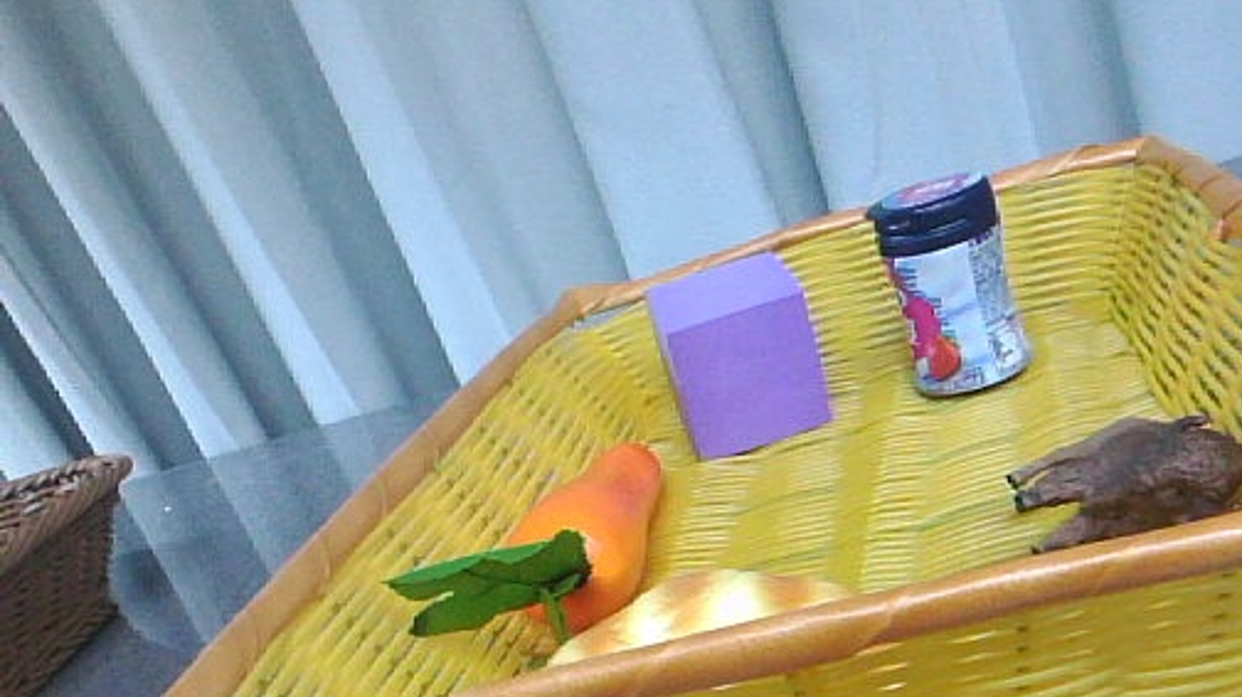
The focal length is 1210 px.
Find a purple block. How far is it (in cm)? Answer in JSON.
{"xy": [735, 333], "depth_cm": 47.0}
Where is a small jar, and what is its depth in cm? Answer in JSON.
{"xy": [940, 227], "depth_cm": 45.1}
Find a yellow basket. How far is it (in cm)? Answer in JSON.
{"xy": [999, 676], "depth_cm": 22.7}
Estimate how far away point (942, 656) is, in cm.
22.1
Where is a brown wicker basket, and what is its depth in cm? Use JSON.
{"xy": [57, 535], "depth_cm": 51.6}
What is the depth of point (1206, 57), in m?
0.670
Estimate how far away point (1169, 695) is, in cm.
23.5
